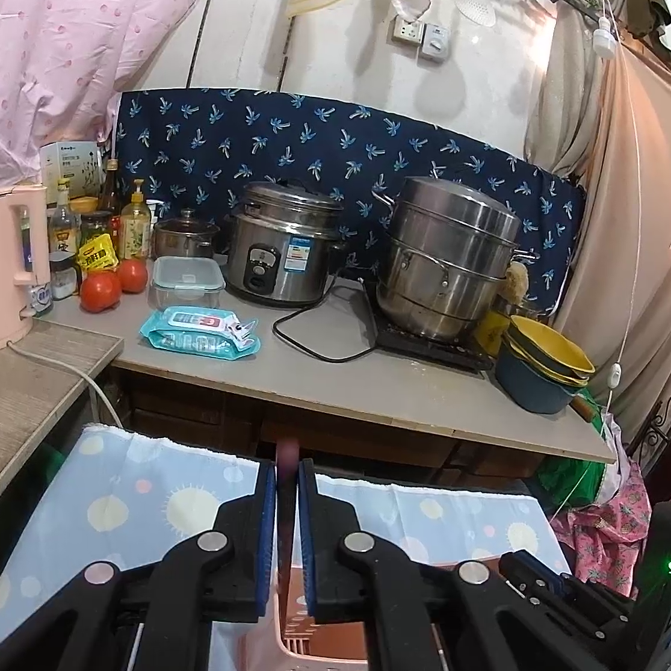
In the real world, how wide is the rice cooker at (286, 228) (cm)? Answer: About 23 cm.
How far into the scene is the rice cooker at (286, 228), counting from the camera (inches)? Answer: About 29 in.
